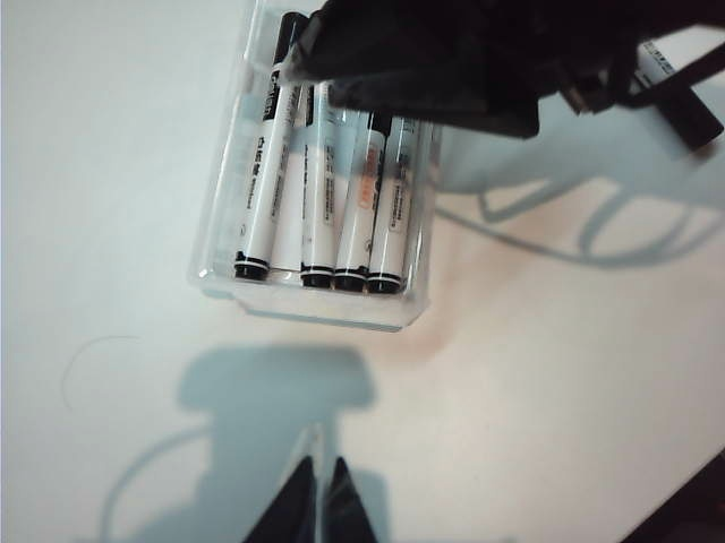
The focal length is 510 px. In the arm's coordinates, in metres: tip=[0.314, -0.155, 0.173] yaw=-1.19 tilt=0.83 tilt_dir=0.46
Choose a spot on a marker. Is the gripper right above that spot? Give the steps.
Marker: at (257, 232)
Where the gripper would land: (374, 458)
Gap right in the image ≈ -0.055 m
Gap up in the image ≈ 0.097 m
Image right, in the arm's axes = (cos(yaw), sin(yaw)) = (cos(-1.19), sin(-1.19)) = (0.372, -0.928)
Image up, in the arm's axes = (-sin(yaw), cos(yaw)) = (0.928, 0.372)
Move = gap right × image right + gap up × image up = -0.055 × (0.372, -0.928) + 0.097 × (0.928, 0.372) = (0.070, 0.087) m
Goal = tip + move = (0.314, -0.155) + (0.070, 0.087) = (0.384, -0.068) m
Distance to move = √(0.070² + 0.087²) = 0.112 m
Lined up (within 0.02 m)? 0.112 ≥ 0.02, so no
